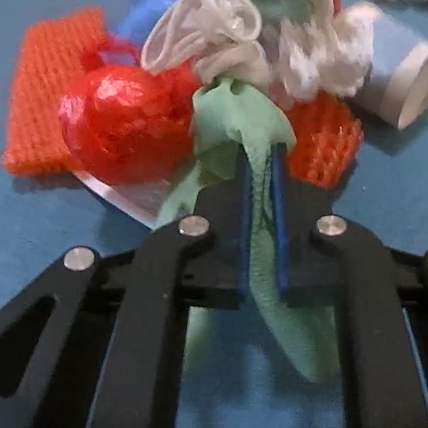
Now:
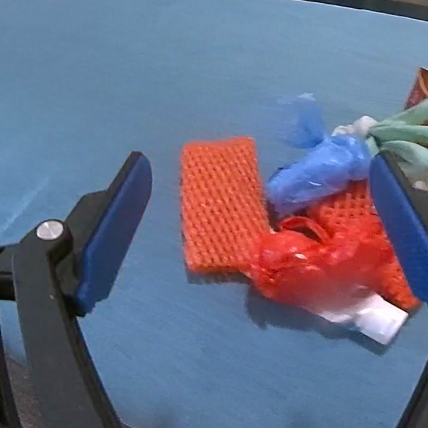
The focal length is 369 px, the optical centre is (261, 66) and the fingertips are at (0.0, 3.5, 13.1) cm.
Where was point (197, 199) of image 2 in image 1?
[27, 83]
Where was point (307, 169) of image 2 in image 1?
[133, 19]
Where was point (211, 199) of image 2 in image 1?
[43, 82]
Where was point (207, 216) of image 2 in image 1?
[34, 102]
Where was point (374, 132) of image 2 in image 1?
out of view
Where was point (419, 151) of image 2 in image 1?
out of view
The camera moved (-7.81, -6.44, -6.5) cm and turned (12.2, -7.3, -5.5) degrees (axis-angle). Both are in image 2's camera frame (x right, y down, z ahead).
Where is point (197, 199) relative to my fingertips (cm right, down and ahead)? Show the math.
In image 1: (27, 83)
Lens distortion: too large to triangulate
Depth by eye ≈ 28.8 cm
Right of the camera ≈ -5.3 cm
Down from the camera ≈ 10.9 cm
From the fingertips = (right, down, depth) − fingertips = (-5.3, 10.9, 28.8) − (0.0, 3.5, 13.1) = (-5.3, 7.4, 15.7) cm
Between the fingers? no
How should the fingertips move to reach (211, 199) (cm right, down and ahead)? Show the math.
In image 1: (43, 82)
Lens distortion: too large to triangulate
Depth by eye ≈ 28.6 cm
Right of the camera ≈ -4.2 cm
Down from the camera ≈ 10.9 cm
From the fingertips = (right, down, depth) − fingertips = (-4.2, 10.9, 28.6) − (0.0, 3.5, 13.1) = (-4.2, 7.4, 15.5) cm
Between the fingers? no
